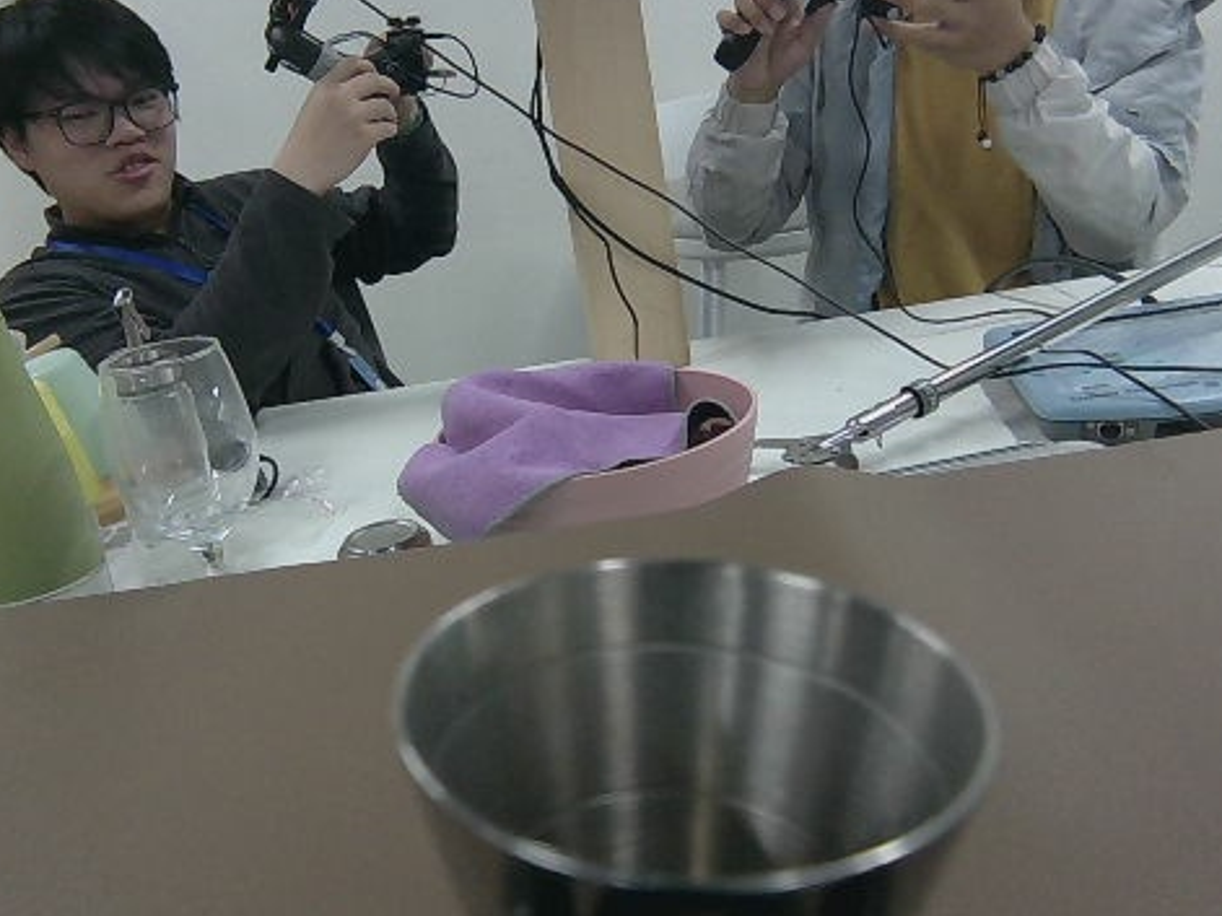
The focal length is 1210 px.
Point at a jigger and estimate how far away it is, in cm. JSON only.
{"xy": [701, 774], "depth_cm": 22.6}
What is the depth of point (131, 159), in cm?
117.7
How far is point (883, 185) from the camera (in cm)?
129.7
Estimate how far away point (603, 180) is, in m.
1.09
